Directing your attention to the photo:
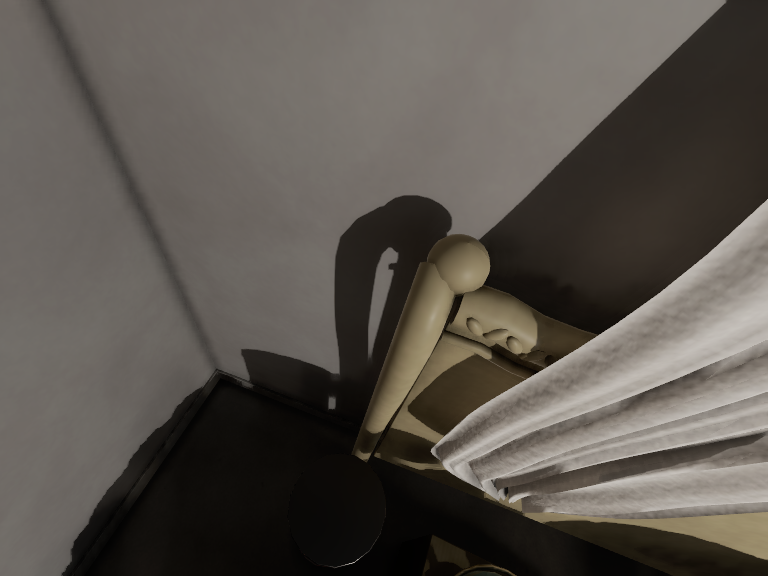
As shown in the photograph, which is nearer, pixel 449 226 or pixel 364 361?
pixel 449 226

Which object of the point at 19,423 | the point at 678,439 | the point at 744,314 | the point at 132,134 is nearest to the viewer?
the point at 744,314

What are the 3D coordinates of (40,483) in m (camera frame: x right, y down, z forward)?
(-0.791, 0.450, 0.805)

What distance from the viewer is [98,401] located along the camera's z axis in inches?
34.99

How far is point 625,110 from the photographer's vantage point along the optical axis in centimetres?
39.2

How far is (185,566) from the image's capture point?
111.4cm

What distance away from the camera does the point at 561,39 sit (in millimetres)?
365

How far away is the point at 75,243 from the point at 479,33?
2.613 feet

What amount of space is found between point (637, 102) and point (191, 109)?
24.71 inches

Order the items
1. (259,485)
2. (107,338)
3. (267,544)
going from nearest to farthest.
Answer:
(107,338)
(267,544)
(259,485)

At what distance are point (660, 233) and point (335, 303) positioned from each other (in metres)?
0.626

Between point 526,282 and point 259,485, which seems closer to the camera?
point 526,282

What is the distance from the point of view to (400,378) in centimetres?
56.9

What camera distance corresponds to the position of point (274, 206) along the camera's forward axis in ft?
2.204

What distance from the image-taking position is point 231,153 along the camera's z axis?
2.004 feet

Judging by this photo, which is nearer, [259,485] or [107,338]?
[107,338]

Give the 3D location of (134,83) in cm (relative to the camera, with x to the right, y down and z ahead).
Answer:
(-40.6, -33.3, 56.9)

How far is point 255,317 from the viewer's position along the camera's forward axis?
1024 mm

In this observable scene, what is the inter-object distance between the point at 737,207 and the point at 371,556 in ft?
4.503

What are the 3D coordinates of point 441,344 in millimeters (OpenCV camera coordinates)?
(96, 94, 584)

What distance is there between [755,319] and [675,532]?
2.756 ft

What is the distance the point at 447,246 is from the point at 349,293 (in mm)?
374

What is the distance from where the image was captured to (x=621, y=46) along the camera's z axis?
355mm
